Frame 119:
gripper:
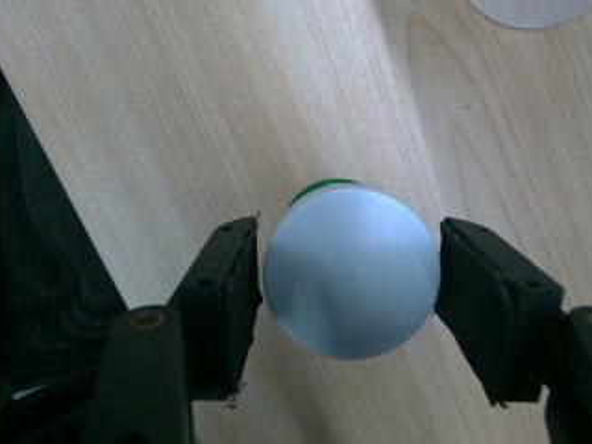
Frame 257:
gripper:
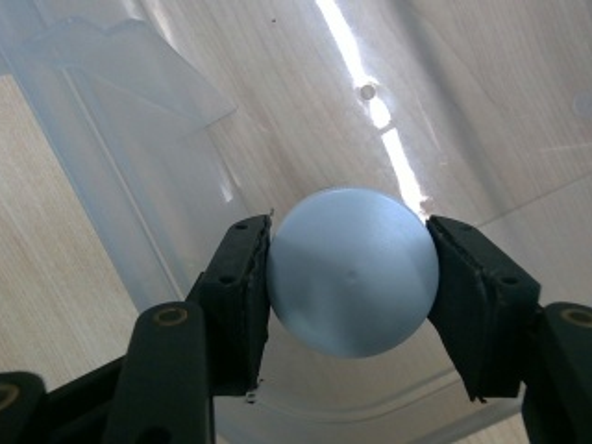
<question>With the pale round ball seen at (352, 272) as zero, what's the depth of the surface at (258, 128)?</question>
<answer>8.8 cm</answer>
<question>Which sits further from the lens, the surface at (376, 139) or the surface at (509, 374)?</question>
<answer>the surface at (376, 139)</answer>
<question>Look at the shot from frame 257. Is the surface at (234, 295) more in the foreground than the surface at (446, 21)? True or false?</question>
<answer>true</answer>
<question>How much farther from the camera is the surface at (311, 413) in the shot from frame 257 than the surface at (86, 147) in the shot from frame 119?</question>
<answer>4.0 cm</answer>
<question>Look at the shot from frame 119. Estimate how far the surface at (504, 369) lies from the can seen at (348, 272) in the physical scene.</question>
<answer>3.3 cm</answer>
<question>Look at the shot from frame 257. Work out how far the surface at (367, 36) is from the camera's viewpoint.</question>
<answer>16.6 cm</answer>
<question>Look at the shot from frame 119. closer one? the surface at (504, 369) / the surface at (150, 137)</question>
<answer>the surface at (504, 369)</answer>
